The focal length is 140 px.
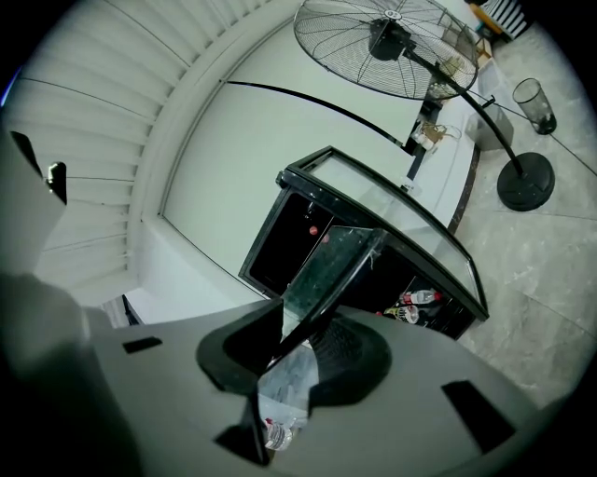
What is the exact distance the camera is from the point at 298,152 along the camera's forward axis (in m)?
0.992

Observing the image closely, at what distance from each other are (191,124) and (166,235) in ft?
4.207

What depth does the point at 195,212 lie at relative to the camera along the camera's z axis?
4.125ft

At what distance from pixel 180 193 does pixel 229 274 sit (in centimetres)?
106.9

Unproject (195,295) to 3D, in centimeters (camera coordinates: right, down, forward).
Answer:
(-101.6, 60.9, 115.7)

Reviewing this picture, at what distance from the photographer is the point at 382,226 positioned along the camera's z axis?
0.311 m

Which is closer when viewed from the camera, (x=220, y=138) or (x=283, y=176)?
(x=283, y=176)

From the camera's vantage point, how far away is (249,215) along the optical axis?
113.9 cm

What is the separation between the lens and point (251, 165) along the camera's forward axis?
3.508ft

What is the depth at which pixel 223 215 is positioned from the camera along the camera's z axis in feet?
3.904

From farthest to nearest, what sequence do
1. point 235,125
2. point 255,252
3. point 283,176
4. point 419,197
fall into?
point 235,125 > point 419,197 > point 255,252 > point 283,176

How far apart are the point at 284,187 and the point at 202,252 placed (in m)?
1.368

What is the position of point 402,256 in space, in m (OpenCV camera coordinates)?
(0.291, 0.060, 0.333)

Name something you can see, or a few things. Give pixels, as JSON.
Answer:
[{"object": "fridge", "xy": [373, 241]}, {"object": "pane", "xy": [332, 266]}]

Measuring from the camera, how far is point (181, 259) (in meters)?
1.125

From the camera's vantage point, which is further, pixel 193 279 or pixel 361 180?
pixel 193 279

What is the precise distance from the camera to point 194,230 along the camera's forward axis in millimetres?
1297

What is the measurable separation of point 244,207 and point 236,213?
10.3 cm
